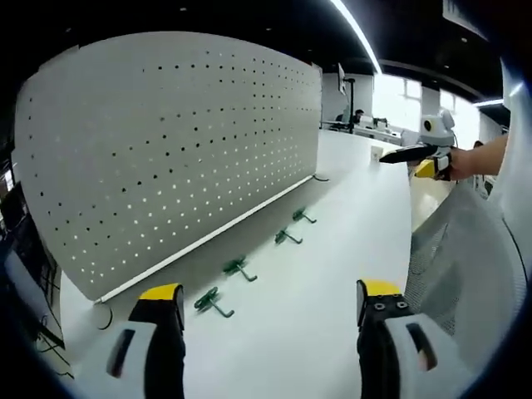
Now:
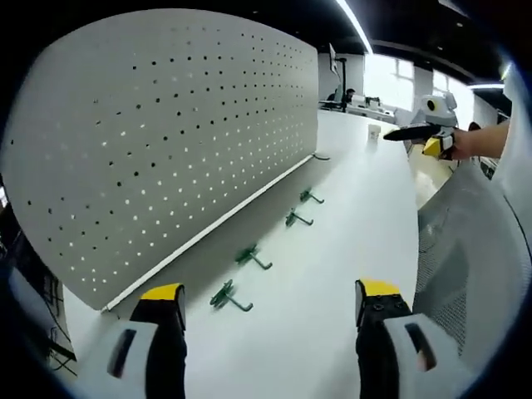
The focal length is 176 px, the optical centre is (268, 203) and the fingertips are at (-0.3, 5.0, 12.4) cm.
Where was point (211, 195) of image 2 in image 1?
[207, 209]
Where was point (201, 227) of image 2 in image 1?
[195, 237]
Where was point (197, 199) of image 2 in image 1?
[193, 211]
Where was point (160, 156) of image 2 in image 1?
[161, 169]
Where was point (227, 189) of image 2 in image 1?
[223, 204]
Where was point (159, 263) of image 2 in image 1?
[153, 265]
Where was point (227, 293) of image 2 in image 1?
[211, 299]
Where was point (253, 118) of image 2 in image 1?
[251, 138]
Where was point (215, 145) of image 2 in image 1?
[214, 162]
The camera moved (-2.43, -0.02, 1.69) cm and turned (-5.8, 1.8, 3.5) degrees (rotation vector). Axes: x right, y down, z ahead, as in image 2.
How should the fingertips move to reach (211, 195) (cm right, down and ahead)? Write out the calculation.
Match in image 1: (207, 209)
Lens distortion: too large to triangulate
Estimated depth ≈ 28.4 cm
Right of the camera ≈ -9.6 cm
Down from the camera ≈ -1.3 cm
From the fingertips = (right, down, depth) - fingertips = (-9.6, -1.3, 28.4) - (-0.3, 5.0, 12.4) = (-9.3, -6.3, 16.0) cm
Between the fingers? no
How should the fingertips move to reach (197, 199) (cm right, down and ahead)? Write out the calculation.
Match in image 1: (193, 211)
Lens distortion: too large to triangulate
Estimated depth ≈ 26.1 cm
Right of the camera ≈ -11.2 cm
Down from the camera ≈ -0.6 cm
From the fingertips = (right, down, depth) - fingertips = (-11.2, -0.6, 26.1) - (-0.3, 5.0, 12.4) = (-10.9, -5.6, 13.7) cm
Between the fingers? no
